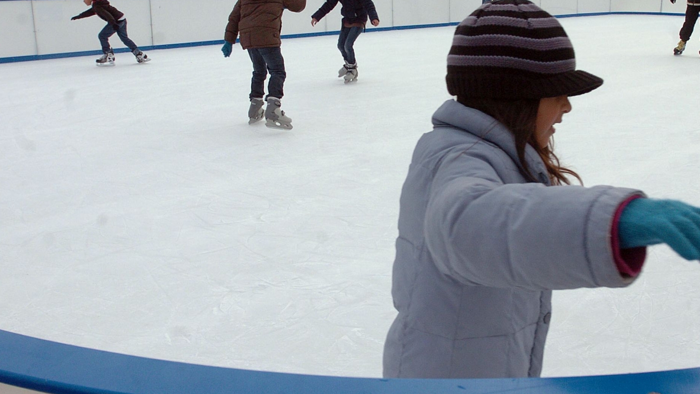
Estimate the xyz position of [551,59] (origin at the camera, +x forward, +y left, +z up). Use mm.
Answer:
(816, -221, 152)

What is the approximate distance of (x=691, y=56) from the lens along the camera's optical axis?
8.16m

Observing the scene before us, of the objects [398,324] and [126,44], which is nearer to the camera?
[398,324]

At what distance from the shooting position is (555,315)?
2.10 meters

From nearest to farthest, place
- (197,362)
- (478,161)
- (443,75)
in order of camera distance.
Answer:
1. (478,161)
2. (197,362)
3. (443,75)

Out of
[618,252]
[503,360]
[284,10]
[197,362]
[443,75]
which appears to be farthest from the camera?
[284,10]

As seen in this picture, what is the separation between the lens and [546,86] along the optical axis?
32.1 inches

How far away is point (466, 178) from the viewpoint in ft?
2.32

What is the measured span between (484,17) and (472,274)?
311mm

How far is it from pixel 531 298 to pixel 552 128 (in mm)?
213

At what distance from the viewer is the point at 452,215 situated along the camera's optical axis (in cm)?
66

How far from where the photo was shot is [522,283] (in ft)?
2.12

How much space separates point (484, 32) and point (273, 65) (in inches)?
163

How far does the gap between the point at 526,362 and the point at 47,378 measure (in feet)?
1.89

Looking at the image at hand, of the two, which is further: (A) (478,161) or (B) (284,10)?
(B) (284,10)

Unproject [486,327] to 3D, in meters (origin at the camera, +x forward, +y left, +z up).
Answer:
(0.88, -0.16, -0.15)

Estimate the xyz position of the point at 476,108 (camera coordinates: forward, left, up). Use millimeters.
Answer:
(846, -144, 101)

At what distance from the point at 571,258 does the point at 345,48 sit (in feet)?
20.7

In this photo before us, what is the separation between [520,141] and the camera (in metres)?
0.84

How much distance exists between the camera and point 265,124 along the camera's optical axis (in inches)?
197

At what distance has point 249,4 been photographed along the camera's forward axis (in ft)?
15.9

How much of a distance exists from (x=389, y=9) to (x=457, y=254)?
41.9ft

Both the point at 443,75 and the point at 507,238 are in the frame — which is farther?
the point at 443,75
